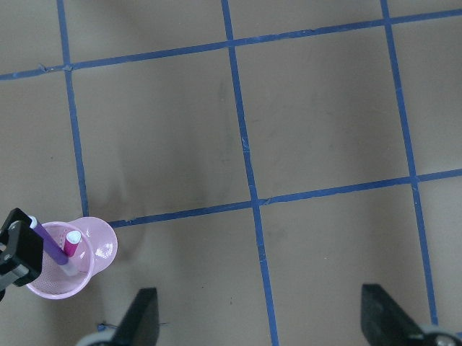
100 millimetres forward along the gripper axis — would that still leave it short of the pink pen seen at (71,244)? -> yes
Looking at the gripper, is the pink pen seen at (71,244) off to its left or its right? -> left
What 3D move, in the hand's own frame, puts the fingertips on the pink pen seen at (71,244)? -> 205 millimetres left, then 54 millimetres down, then 234 millimetres forward
